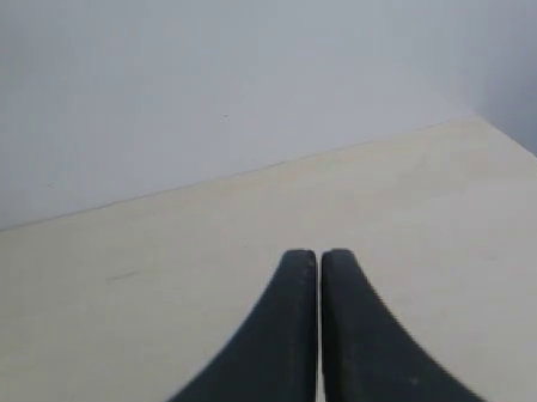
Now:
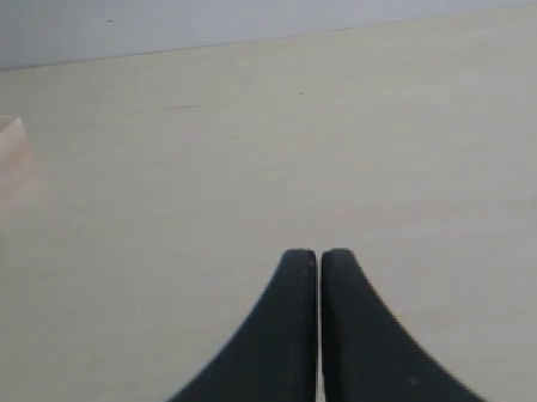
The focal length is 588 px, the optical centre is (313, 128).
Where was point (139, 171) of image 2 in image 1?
[82, 360]
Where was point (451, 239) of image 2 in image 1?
out of view
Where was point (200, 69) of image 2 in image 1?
[137, 225]
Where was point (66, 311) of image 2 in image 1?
out of view
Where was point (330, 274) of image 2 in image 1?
on the gripper
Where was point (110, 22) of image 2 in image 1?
[44, 184]
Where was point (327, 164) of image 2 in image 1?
hidden
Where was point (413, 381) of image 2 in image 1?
on the gripper
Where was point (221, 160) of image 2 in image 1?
[164, 338]
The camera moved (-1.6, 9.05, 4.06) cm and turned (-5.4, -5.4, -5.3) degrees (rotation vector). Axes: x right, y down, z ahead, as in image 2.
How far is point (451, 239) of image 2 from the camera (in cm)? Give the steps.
Match in image 1: out of view, so can't triangulate
Estimated depth ≈ 38.0 cm
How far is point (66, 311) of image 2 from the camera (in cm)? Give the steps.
Match in image 1: out of view, so can't triangulate
Estimated depth ≈ 35.7 cm
